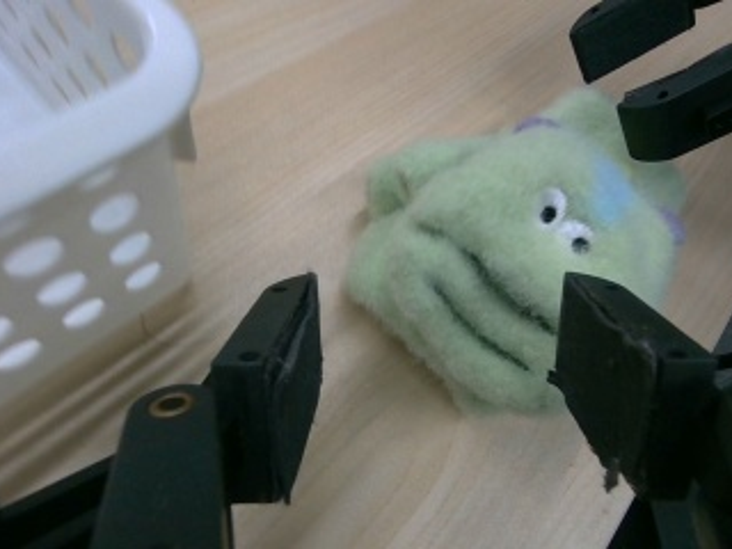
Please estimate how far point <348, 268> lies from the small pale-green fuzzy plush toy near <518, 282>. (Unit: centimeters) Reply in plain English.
~5.7 cm
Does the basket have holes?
Yes, the basket has holes in its sides.
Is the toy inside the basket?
No, the toy is lying outside the basket.
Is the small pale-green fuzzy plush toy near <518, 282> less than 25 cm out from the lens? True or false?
true
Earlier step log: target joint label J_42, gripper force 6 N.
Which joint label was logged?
The logged joint label was J_42.
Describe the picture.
A pale green fuzzy plush toy with small eyes lies on a light wood-grain surface near a white plastic basket, with black gripper fingers in the foreground.
